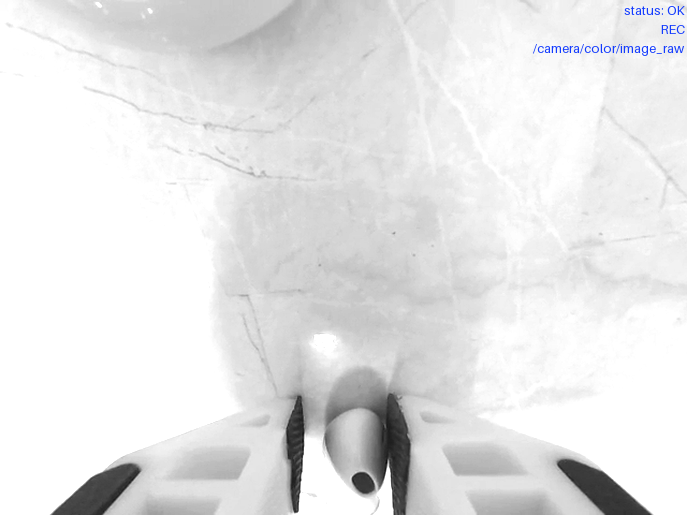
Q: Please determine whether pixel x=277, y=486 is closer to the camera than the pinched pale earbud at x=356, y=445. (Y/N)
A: Y.
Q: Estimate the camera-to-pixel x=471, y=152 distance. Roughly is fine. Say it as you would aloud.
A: Seven centimetres.
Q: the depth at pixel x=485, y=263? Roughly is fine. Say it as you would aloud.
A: Eight centimetres.
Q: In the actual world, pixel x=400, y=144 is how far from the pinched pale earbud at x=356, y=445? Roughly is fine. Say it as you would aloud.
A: Six centimetres.
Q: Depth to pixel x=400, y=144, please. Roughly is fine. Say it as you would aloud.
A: Seven centimetres.
